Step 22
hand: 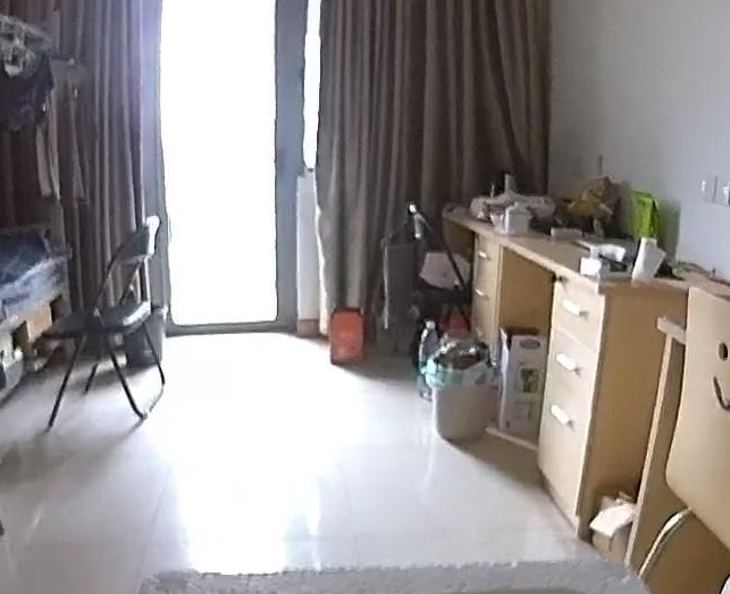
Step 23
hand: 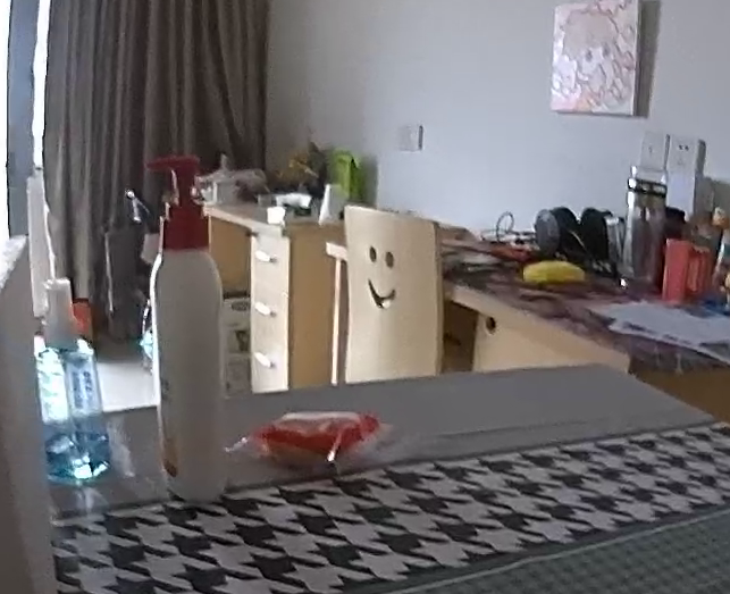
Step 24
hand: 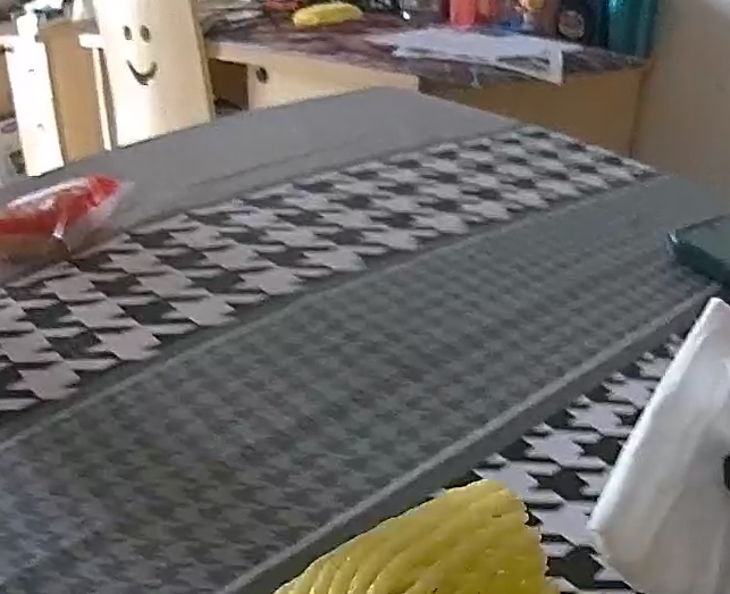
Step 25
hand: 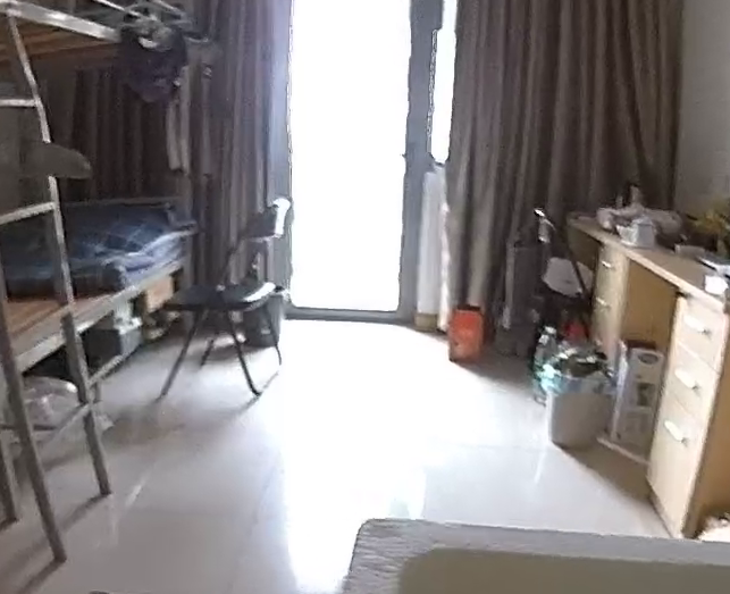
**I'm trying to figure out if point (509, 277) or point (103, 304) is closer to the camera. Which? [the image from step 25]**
point (103, 304)

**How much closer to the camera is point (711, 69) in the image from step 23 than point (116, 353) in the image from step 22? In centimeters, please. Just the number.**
177

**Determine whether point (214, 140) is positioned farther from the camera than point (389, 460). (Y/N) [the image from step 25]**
Y

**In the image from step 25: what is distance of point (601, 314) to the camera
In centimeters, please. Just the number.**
268

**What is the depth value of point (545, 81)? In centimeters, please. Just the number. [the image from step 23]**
172

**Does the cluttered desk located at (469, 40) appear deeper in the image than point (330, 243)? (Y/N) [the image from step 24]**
Y

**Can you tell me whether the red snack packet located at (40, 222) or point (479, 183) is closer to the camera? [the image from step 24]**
red snack packet located at (40, 222)

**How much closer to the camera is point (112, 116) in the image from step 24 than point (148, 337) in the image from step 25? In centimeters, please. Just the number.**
179

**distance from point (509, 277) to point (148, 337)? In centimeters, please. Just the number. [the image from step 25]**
166

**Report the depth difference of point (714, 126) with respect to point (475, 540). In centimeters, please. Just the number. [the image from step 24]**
88

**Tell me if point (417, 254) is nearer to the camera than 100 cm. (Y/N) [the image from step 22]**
N

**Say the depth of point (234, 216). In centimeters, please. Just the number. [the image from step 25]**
351

